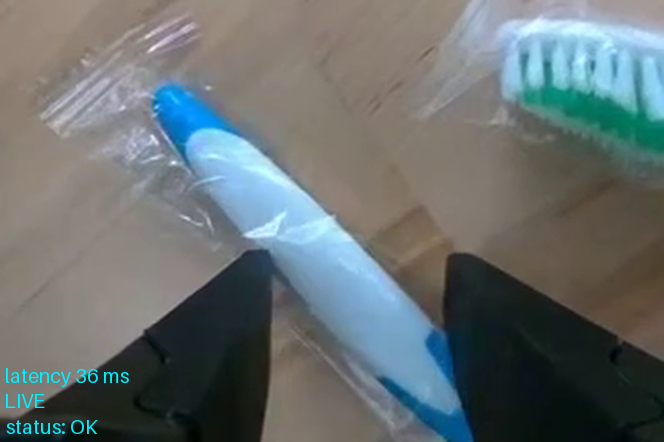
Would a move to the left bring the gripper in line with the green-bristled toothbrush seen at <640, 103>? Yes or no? no
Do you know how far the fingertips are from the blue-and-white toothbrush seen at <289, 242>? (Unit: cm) 1.4
